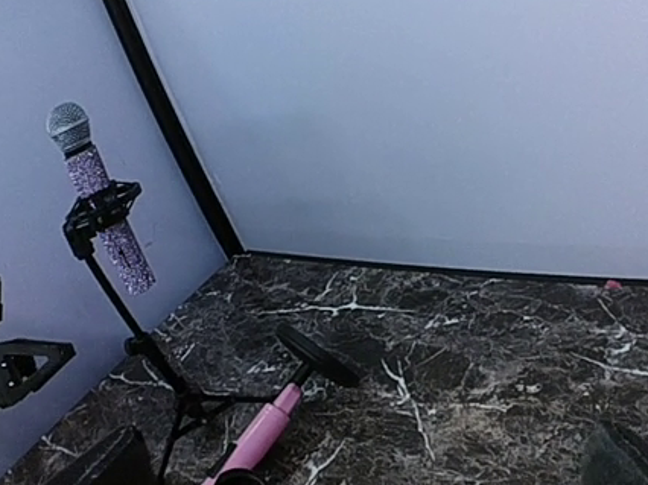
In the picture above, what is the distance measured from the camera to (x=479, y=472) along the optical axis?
44.4 centimetres

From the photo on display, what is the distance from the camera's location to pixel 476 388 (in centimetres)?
53.0

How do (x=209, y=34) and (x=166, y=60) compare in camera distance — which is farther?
(x=166, y=60)

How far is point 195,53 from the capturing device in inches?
31.62

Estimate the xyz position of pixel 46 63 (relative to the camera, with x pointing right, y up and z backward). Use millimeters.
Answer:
(-477, 291, -765)

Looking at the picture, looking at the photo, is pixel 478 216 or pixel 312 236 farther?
pixel 312 236

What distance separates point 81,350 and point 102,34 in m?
0.562

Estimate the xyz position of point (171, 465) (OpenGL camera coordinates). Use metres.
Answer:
(-0.193, -0.280, -0.596)

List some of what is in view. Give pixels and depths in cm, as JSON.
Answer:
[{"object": "microphone", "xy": [84, 169], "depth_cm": 54.4}]

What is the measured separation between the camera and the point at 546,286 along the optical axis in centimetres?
61.3

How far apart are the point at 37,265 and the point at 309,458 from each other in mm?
555

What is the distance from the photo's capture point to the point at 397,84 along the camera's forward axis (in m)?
0.618

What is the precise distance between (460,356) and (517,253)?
174 millimetres

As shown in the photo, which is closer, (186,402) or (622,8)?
(622,8)

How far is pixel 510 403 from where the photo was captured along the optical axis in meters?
0.495

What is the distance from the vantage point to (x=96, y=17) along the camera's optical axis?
0.822 meters

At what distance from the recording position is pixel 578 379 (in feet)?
1.574

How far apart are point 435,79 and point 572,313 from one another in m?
0.320
